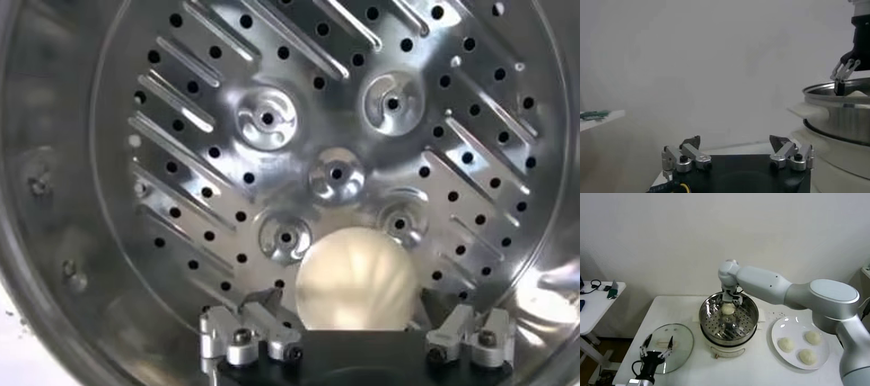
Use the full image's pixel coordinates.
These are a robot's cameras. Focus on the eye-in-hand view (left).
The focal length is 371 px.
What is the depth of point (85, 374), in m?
0.170
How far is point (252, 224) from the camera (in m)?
0.230
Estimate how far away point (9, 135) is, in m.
0.151
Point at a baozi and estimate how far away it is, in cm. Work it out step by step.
Position in the image: (356, 277)
Edge pixels: (296, 278), (416, 278)
Size in pixels = 416 − 296 = 120 px
True size ≈ 7.9 cm
Depth = focal length × true size ÷ size in pixels = 371 × 7.9 ÷ 120 = 24.4 cm
